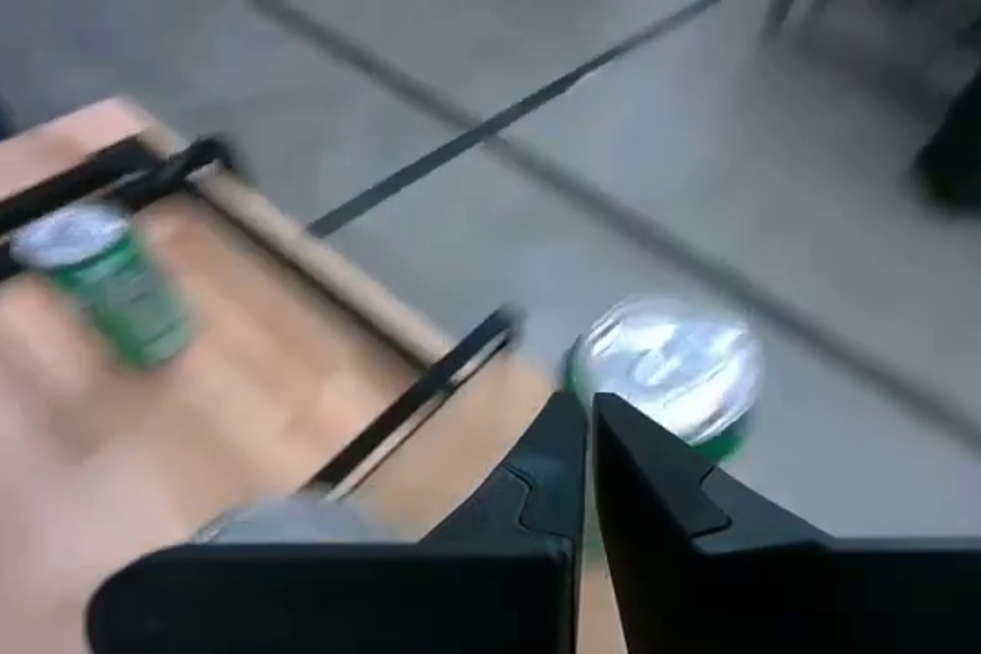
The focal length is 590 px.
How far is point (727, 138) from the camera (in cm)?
213.6
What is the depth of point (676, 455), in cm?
7.8
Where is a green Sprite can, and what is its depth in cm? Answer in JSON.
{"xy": [80, 244], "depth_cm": 38.3}
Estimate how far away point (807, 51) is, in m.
2.547
